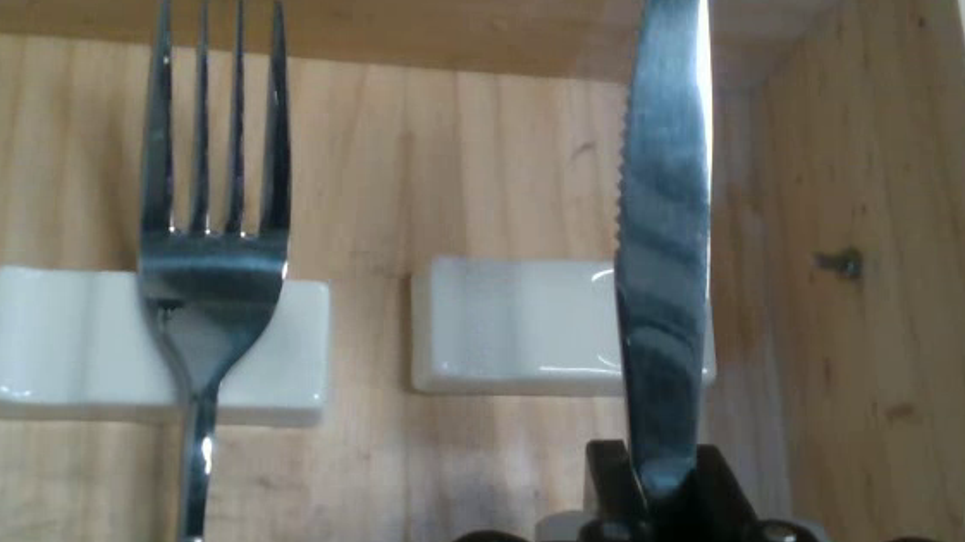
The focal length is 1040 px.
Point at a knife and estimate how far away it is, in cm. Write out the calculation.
Location: (669, 248)
Opposite edges: (620, 225), (710, 226)
Apparent size = √((710 - 620)² + (226 - 225)²) = 90 px
Actual size ≈ 1.4 cm
Distance from the camera = focal length × actual size / apparent size = 1040 × 1.4 / 90 = 16.2 cm
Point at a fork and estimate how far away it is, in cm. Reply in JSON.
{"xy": [210, 317], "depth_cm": 23.7}
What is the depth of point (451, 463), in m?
0.263
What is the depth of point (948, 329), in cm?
22.3
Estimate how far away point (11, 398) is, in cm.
23.4
